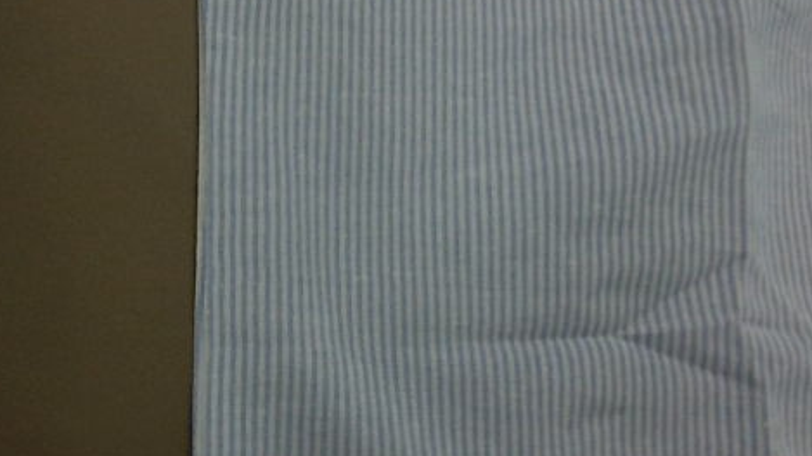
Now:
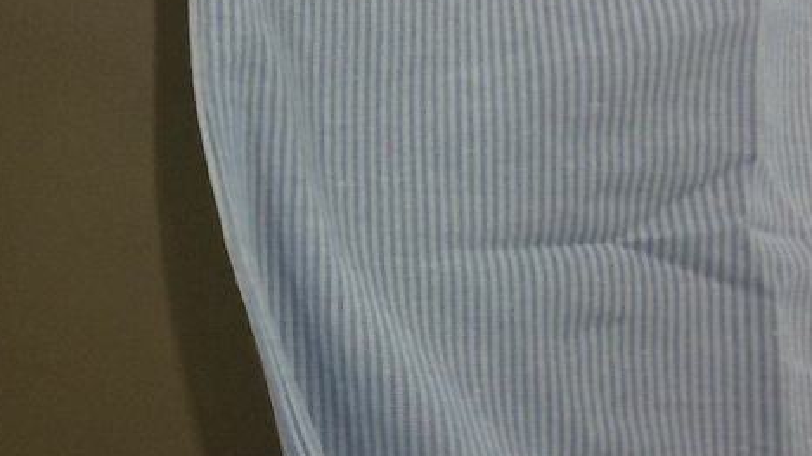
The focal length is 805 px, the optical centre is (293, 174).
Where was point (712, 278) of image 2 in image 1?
[707, 370]
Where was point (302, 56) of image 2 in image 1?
[319, 156]
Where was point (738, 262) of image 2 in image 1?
[731, 356]
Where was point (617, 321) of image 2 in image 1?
[618, 412]
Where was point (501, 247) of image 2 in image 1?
[507, 339]
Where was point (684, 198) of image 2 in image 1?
[680, 294]
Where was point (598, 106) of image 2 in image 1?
[598, 206]
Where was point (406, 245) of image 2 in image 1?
[417, 338]
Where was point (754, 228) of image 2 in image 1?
[745, 322]
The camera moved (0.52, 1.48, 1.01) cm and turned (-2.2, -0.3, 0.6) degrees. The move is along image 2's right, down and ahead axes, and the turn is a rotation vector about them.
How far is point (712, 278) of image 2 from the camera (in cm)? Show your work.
In image 1: (707, 370)
Lens distortion: small
With the camera's turn undone = (707, 370) rotated by (2.2, 0.3, -0.6) degrees = (711, 334)
Shift in y = 334 - 278 = 56 px
Pixels from centre = 334 - 174 = 160 px
Depth = (focal length * move down - pixels from centre * move ahead) / shift = (805 * 1.48 - 160 * 1.01) / 56 = (1191.4 - 161.6) / 56 = 1029.8 / 56 = 18.4 cm
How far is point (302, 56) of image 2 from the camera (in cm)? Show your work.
In image 1: (319, 156)
Lens distortion: small
With the camera's turn undone = (319, 156) rotated by (2.2, 0.3, -0.6) degrees = (323, 125)
Shift in y = 125 - 56 = 69 px
Pixels from centre = 125 - 174 = -49 px
Depth = (focal length * move down - pixels from centre * move ahead) / shift = (805 * 1.48 - (-49) * 1.01) / 69 = (1191.4 - (-49.49)) / 69 = 1240.89 / 69 = 18.0 cm
